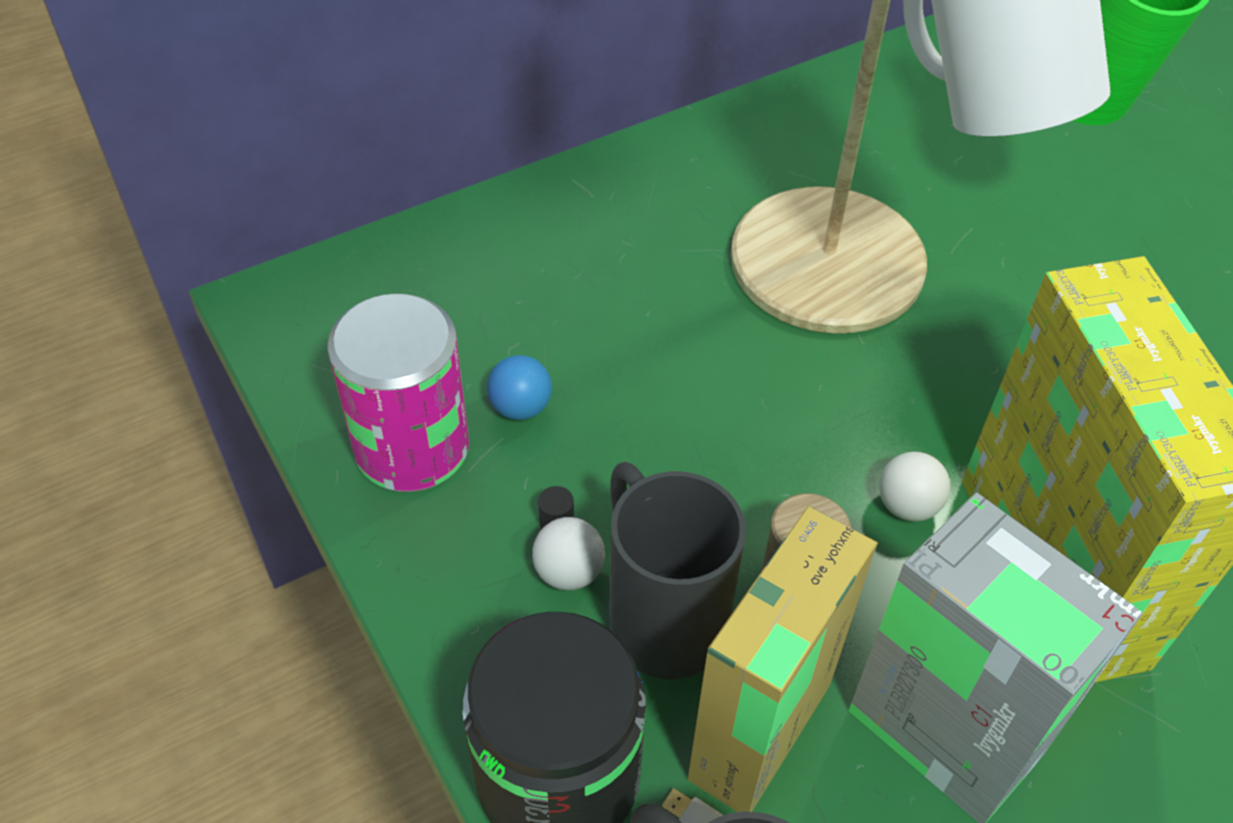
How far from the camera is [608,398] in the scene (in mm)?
847

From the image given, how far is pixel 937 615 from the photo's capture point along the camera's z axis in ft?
1.929

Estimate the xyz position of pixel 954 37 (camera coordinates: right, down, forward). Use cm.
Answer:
(16.4, -18.2, 61.4)

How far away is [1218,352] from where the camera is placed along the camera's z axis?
881 mm

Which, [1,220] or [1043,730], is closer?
[1043,730]

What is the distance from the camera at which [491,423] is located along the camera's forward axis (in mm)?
832

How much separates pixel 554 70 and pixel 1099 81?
24.38 inches

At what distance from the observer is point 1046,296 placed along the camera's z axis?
66.2cm

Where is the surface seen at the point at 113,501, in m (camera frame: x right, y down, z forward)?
(-0.619, 0.111, 1.550)

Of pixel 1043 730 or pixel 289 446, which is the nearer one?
pixel 1043 730

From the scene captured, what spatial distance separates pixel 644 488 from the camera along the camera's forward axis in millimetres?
679

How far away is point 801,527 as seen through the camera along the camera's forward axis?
1.980 ft

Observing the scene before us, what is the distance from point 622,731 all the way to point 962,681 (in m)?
0.165

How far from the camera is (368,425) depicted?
744 mm

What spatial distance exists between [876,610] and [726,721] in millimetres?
181

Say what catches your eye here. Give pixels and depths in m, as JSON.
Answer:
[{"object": "ball", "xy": [568, 553], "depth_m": 0.725}, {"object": "box", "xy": [985, 654], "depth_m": 0.577}]

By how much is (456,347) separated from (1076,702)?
38.5cm

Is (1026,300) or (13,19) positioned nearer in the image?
(1026,300)
